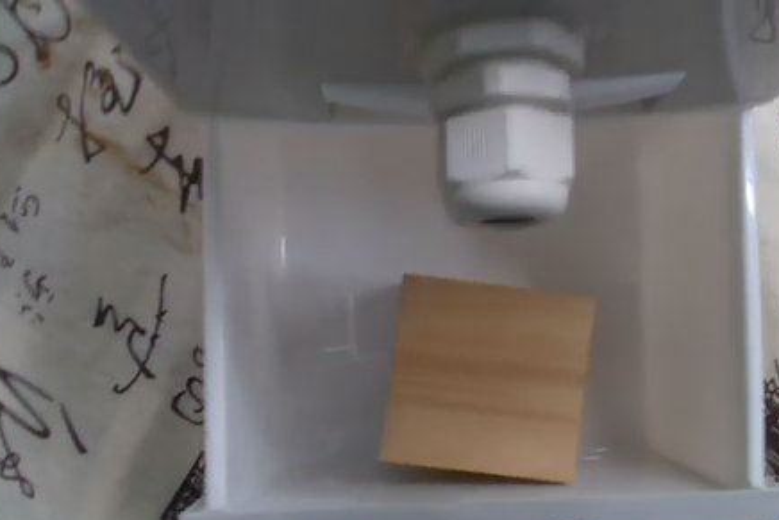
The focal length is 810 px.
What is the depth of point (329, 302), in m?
0.306
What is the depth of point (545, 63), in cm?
15.2
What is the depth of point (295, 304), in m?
0.304
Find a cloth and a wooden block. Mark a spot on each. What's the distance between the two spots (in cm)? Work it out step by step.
Cloth: pixel (49, 168), depth ≈ 30.5 cm
Wooden block: pixel (492, 340), depth ≈ 23.5 cm
Gap in the image plane ≈ 17.6 cm
Depth gap = 30.5 - 23.5 = 7.0 cm
Distance = sqrt(gap in the image plane^2 + depth gap^2) = sqrt(17.6^2 + 7.0^2) = 18.9 cm
